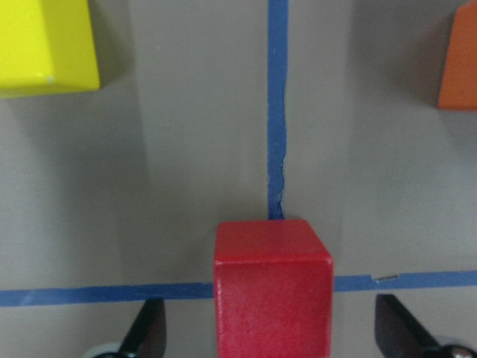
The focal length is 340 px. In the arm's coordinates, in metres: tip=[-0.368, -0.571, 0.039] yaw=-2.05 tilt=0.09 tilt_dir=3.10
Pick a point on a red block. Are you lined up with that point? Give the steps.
Red block: at (273, 265)
Where the gripper would land: (267, 304)
Error right in the image ≈ 0.002 m
Error up in the image ≈ 0.025 m
Image right, in the arm's axes = (cos(yaw), sin(yaw)) = (cos(-2.05), sin(-2.05)) = (-0.461, -0.887)
Image up, in the arm's axes = (-sin(yaw), cos(yaw)) = (0.887, -0.461)
Move = error right · image right + error up · image up = 0.002 · (-0.461, -0.887) + 0.025 · (0.887, -0.461) = (0.021, -0.013) m
Target = tip + move = (-0.368, -0.571) + (0.021, -0.013) = (-0.347, -0.584) m
Length of the move = √(0.021² + (-0.013)²) = 0.025 m
Lined up (within 0.02 m)? 0.025 ≥ 0.02, so no
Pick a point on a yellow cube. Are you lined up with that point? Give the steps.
Yellow cube: at (47, 44)
Where the gripper would land: (267, 304)
Error right in the image ≈ -0.083 m
Error up in the image ≈ 0.114 m
Image right, in the arm's axes = (cos(yaw), sin(yaw)) = (cos(-2.05), sin(-2.05)) = (-0.461, -0.887)
Image up, in the arm's axes = (-sin(yaw), cos(yaw)) = (0.887, -0.461)
Move = error right · image right + error up · image up = -0.083 · (-0.461, -0.887) + 0.114 · (0.887, -0.461) = (0.139, 0.021) m
Target = tip + move = (-0.368, -0.571) + (0.139, 0.021) = (-0.229, -0.550) m
Length of the move = √(0.139² + 0.021²) = 0.141 m
Lined up (within 0.02 m)? 0.141 ≥ 0.02, so no
